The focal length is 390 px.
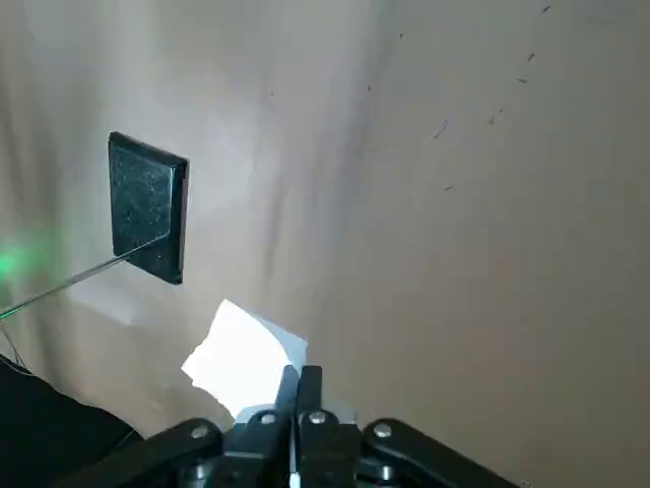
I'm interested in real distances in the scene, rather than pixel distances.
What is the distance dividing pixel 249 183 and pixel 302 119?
11.3 centimetres

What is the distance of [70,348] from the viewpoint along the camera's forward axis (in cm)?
85.2

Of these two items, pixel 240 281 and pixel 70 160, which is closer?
pixel 240 281

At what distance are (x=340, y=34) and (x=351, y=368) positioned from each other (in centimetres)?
42.0

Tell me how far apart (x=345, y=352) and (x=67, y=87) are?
55.7 cm

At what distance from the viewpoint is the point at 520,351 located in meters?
0.447

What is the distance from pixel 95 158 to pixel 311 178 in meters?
0.365

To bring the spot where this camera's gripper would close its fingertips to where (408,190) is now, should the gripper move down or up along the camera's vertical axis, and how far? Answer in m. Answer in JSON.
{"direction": "up", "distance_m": 0.115}

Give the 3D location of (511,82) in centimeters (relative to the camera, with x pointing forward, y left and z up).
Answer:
(35.5, -16.8, 14.8)

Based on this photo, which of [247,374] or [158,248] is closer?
[247,374]

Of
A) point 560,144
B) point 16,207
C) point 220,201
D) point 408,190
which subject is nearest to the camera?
point 560,144

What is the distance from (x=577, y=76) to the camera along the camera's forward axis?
33.5 cm

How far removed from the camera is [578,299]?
15.82 inches

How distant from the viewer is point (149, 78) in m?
0.508

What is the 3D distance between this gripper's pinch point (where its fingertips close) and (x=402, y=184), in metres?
0.313

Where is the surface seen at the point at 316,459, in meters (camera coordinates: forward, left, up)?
(0.083, 0.002, -0.045)

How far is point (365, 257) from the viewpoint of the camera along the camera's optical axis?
48.2cm

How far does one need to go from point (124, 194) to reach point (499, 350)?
554 millimetres

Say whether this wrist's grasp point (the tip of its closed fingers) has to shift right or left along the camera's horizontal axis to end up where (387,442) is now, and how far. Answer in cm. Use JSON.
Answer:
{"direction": "right", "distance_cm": 2.4}

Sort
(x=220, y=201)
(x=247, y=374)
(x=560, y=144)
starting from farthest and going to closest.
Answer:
(x=220, y=201) → (x=560, y=144) → (x=247, y=374)

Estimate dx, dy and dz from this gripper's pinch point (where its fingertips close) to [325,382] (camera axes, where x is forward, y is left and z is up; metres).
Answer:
(0.431, -0.007, -0.150)

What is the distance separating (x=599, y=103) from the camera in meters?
0.335

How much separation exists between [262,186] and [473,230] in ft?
0.850

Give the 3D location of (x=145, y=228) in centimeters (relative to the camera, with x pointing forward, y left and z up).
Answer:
(59.1, 27.2, 2.6)

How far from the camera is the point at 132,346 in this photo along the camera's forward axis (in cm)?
75.4

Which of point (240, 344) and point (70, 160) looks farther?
point (70, 160)

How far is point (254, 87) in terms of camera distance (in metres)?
0.455
